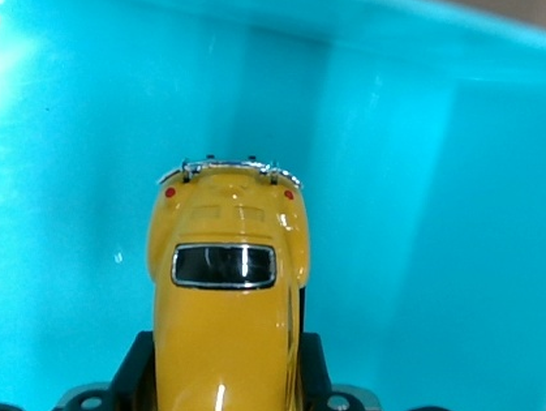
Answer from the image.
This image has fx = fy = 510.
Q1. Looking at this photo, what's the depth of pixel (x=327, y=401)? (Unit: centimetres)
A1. 12.1 cm

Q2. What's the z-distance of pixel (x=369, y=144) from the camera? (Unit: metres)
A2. 0.244 m

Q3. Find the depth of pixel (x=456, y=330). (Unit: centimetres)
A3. 24.4 cm

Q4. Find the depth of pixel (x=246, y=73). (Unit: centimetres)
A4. 21.3 cm

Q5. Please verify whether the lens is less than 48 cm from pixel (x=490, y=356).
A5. yes

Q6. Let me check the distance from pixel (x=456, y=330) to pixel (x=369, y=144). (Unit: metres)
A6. 0.097 m

